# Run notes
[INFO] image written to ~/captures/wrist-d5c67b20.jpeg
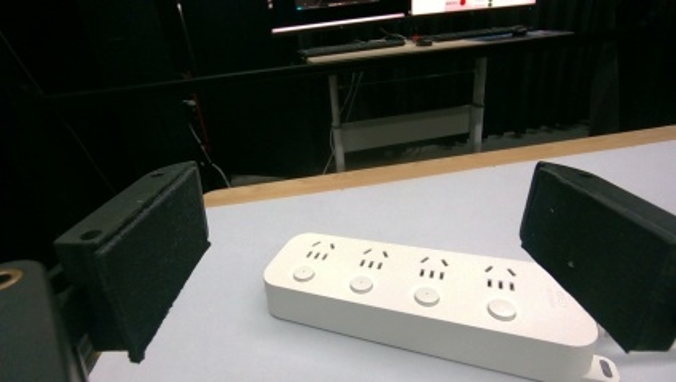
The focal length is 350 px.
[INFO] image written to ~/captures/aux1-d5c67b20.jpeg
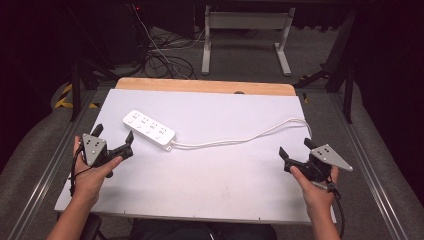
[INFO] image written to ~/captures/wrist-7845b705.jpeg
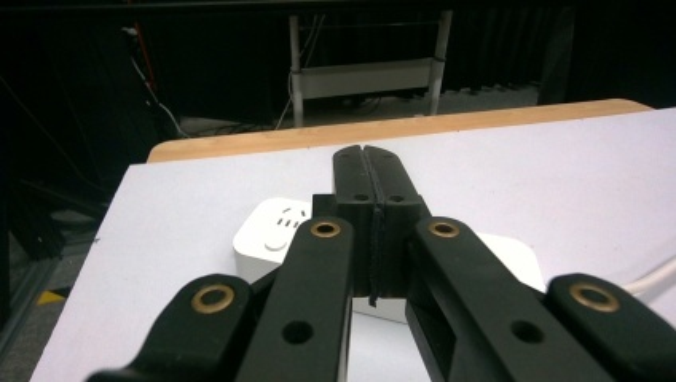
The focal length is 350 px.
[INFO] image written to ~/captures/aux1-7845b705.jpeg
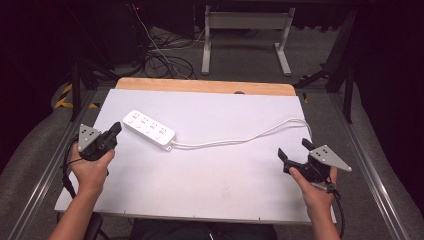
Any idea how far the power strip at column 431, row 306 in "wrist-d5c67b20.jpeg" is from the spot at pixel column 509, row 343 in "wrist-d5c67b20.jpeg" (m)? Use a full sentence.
The power strip at column 431, row 306 in "wrist-d5c67b20.jpeg" and the spot at pixel column 509, row 343 in "wrist-d5c67b20.jpeg" are 0.04 m apart.
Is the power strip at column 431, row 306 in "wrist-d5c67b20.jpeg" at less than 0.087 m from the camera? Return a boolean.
false
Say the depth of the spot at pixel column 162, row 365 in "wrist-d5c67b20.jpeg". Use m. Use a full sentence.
By my estimate, the spot at pixel column 162, row 365 in "wrist-d5c67b20.jpeg" is 0.22 m from the camera.
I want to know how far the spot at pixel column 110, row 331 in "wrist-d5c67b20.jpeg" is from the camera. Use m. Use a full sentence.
From the lens, the spot at pixel column 110, row 331 in "wrist-d5c67b20.jpeg" is about 0.06 m away.
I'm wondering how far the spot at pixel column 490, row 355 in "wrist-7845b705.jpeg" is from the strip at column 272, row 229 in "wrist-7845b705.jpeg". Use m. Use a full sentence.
Measured in 3D, the distance from the strip at column 272, row 229 in "wrist-7845b705.jpeg" to the spot at pixel column 490, row 355 in "wrist-7845b705.jpeg" is 0.22 m.
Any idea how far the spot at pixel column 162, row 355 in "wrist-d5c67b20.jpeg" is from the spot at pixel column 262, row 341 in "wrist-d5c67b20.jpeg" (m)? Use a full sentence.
distance from the spot at pixel column 162, row 355 in "wrist-d5c67b20.jpeg" to the spot at pixel column 262, row 341 in "wrist-d5c67b20.jpeg" is roughly 0.07 m
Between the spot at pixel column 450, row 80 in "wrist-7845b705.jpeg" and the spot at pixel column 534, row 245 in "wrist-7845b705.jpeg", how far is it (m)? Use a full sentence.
The vector from the spot at pixel column 534, row 245 in "wrist-7845b705.jpeg" to the spot at pixel column 450, row 80 in "wrist-7845b705.jpeg" has a length of 2.64 m.
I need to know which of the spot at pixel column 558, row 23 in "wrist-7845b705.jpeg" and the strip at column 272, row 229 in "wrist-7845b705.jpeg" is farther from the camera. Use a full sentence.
Comparing how far the spot at pixel column 558, row 23 in "wrist-7845b705.jpeg" and the strip at column 272, row 229 in "wrist-7845b705.jpeg" are from the camera, the farther is the spot at pixel column 558, row 23 in "wrist-7845b705.jpeg".
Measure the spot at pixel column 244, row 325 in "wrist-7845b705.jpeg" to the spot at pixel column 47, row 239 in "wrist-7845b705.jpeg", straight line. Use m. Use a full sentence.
Between the spot at pixel column 244, row 325 in "wrist-7845b705.jpeg" and the spot at pixel column 47, row 239 in "wrist-7845b705.jpeg", the distance is 1.54 m.
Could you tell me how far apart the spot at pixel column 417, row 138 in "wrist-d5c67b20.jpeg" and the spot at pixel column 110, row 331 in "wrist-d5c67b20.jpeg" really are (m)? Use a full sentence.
The 3D distance between the spot at pixel column 417, row 138 in "wrist-d5c67b20.jpeg" and the spot at pixel column 110, row 331 in "wrist-d5c67b20.jpeg" comes to 1.98 m.
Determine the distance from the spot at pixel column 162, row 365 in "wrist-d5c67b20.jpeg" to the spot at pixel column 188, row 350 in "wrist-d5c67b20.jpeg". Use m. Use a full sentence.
The Euclidean distance from the spot at pixel column 162, row 365 in "wrist-d5c67b20.jpeg" to the spot at pixel column 188, row 350 in "wrist-d5c67b20.jpeg" measures 0.02 m.
